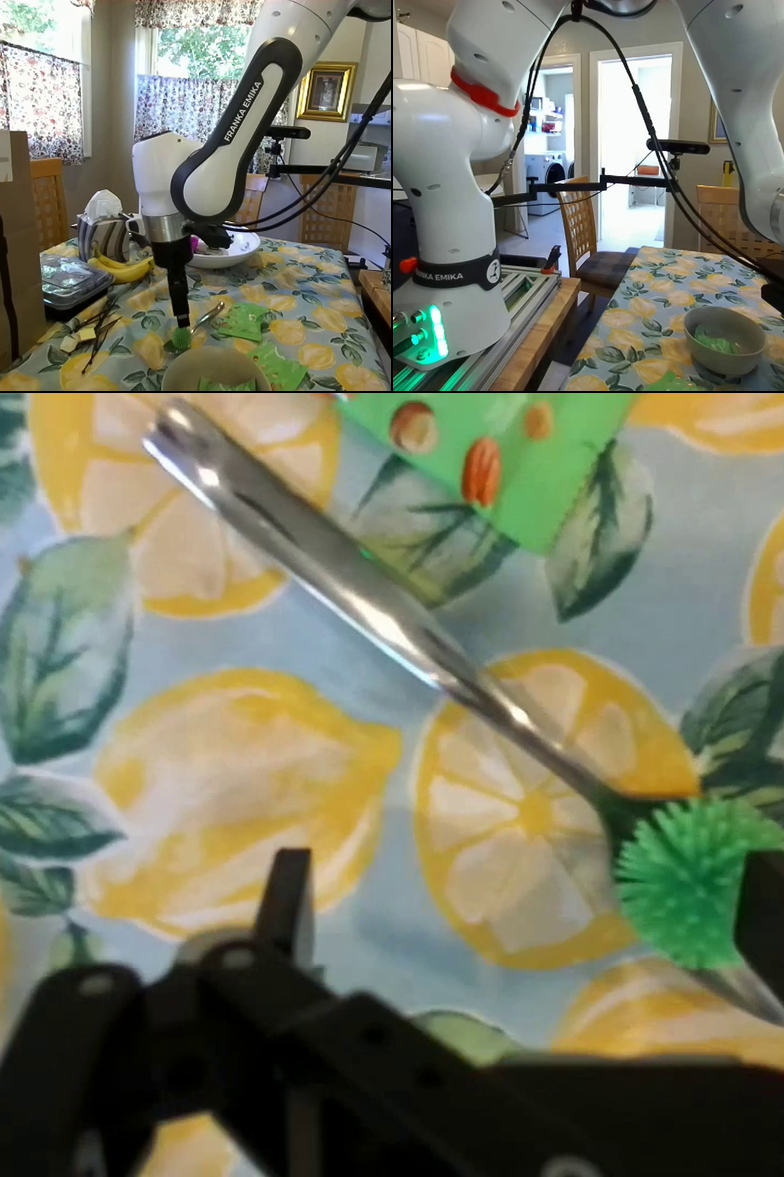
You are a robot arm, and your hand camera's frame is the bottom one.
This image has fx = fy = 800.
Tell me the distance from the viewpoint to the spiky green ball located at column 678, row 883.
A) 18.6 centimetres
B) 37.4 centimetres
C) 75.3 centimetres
A
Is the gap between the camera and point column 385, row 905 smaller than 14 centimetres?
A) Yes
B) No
B
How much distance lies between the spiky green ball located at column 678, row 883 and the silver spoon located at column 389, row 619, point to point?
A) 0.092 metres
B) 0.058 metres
A
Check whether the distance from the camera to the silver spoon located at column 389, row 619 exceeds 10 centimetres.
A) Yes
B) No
A
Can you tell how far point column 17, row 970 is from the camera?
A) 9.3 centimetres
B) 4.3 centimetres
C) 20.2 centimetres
C
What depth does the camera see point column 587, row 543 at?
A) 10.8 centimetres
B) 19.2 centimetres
B
